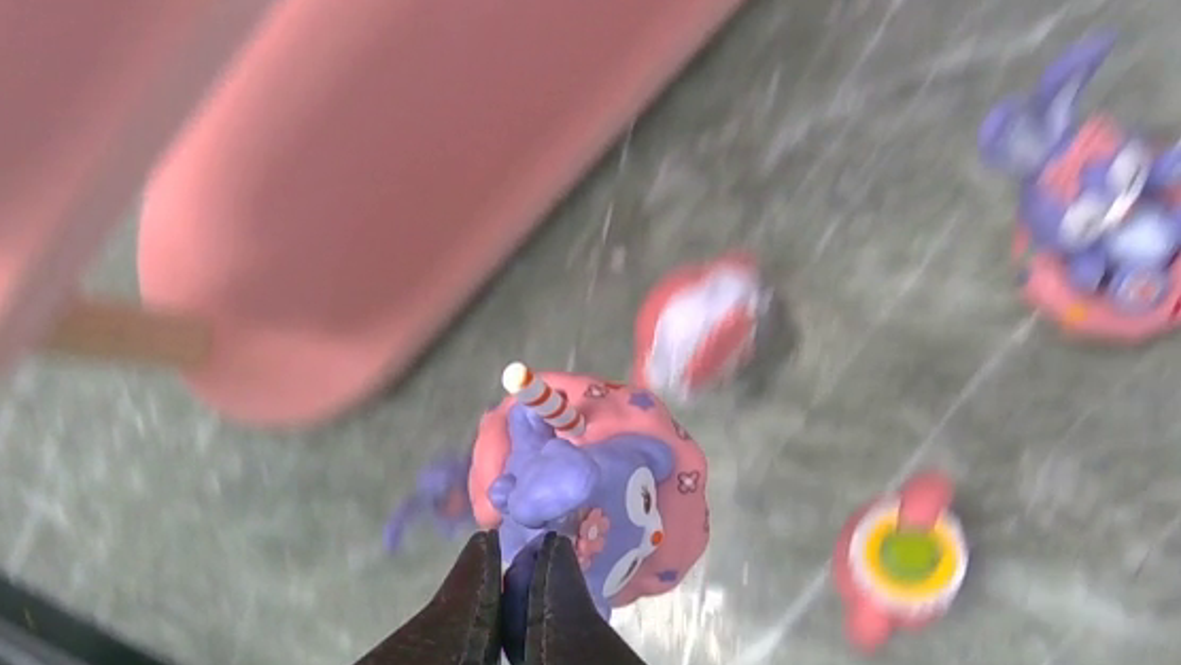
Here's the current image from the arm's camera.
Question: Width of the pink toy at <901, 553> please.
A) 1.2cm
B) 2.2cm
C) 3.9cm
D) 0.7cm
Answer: C) 3.9cm

